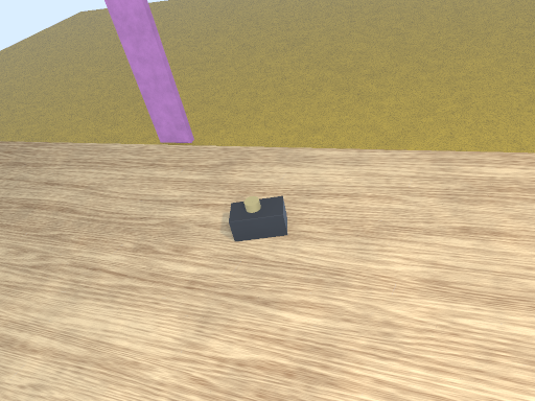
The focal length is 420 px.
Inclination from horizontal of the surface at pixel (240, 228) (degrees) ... 90 deg
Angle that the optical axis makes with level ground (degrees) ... 37 deg
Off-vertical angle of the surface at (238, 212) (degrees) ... 89 deg
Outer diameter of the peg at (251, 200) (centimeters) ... 2 centimetres
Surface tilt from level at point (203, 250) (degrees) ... 0 deg
